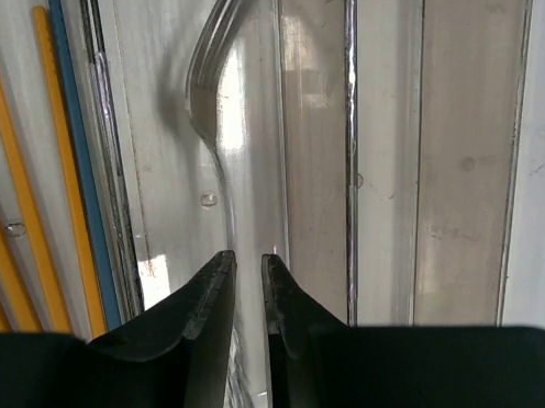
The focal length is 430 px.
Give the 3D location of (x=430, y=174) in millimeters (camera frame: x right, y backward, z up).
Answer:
(88, -243, 16)

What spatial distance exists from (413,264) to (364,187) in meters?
0.061

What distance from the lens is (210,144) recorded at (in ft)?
0.625

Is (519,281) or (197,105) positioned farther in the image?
(519,281)

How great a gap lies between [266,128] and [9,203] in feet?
0.365

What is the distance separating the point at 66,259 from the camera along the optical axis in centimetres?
17.6

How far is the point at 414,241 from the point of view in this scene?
24.8 centimetres

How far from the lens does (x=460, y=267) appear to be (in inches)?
10.52

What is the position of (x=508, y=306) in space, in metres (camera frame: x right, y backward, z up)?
(0.162, -0.295, -0.071)

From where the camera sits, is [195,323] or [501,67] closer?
[195,323]

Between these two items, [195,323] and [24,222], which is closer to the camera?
[195,323]

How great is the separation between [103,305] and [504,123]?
242mm

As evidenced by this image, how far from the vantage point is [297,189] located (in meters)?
0.212

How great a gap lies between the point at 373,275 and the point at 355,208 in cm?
4.3

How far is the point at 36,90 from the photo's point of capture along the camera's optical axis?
0.160m

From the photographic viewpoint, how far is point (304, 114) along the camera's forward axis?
205 mm

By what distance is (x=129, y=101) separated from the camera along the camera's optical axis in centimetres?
17.4
